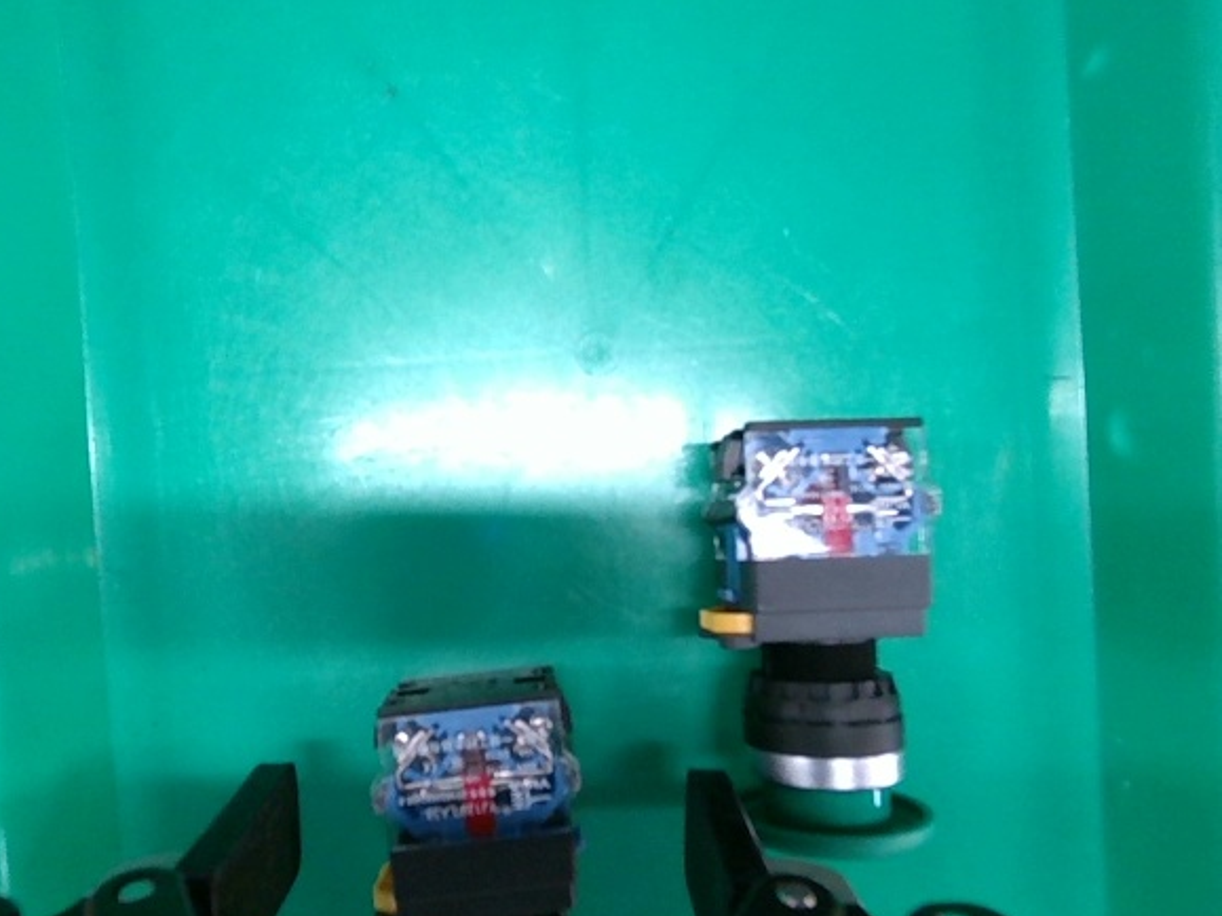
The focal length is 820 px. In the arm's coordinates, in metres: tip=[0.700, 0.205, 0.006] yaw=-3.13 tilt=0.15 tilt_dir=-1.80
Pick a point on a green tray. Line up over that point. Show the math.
Green tray: pixel (332, 321)
Spot straight below the gripper: (498, 803)
Gap right in the picture: about -0.033 m
Gap up in the picture: about 0.098 m
Picture right, in the arm's axes = (cos(yaw), sin(yaw)) = (cos(-3.13), sin(-3.13)) = (-1.000, -0.012)
Picture up, in the arm's axes = (-sin(yaw), cos(yaw)) = (0.012, -1.000)
Move = gap right * picture right + gap up * picture up = -0.033 * (-1.000, -0.012) + 0.098 * (0.012, -1.000) = (0.034, -0.098) m
Target = tip + move = (0.700, 0.205) + (0.034, -0.098) = (0.734, 0.107) m
Length of the move = sqrt(0.034^2 + (-0.098)^2) = 0.104 m
Lined up before moving (within 0.02 m)? 0.104 >= 0.02, so no
